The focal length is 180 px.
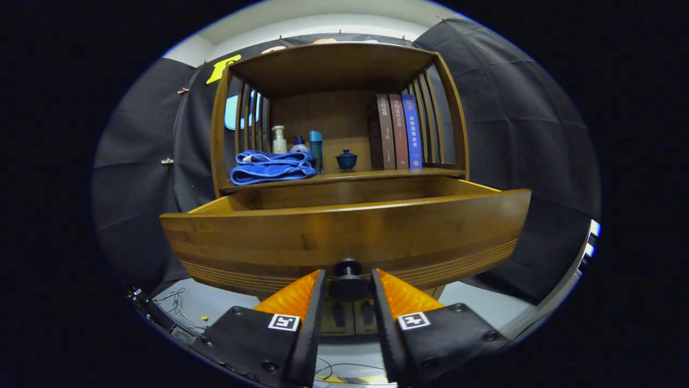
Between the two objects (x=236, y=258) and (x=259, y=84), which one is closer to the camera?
(x=236, y=258)

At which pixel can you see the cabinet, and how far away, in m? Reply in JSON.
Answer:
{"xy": [336, 70], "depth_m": 0.388}

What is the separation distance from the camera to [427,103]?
402mm

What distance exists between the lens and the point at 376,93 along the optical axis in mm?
572

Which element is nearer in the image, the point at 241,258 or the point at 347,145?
the point at 241,258

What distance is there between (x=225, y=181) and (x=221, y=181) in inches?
0.57

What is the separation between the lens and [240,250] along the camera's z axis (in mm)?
142

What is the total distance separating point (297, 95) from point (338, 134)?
26.6cm

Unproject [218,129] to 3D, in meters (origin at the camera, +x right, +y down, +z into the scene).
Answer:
(-0.280, -0.176, 0.269)

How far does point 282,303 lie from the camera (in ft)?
0.281

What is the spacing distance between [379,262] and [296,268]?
0.077 m

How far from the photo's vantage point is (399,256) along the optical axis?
150 millimetres

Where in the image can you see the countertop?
(387, 174)

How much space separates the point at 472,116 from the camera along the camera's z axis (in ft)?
2.176

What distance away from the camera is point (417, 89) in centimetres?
43.2

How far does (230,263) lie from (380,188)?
300 millimetres

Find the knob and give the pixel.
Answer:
(347,277)

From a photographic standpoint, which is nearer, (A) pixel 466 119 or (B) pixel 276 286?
(B) pixel 276 286

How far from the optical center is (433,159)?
45.0 centimetres

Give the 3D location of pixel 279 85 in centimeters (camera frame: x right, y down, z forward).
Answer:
(-23.6, -45.2, 43.9)

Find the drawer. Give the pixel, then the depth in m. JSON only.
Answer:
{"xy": [344, 237], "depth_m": 0.143}
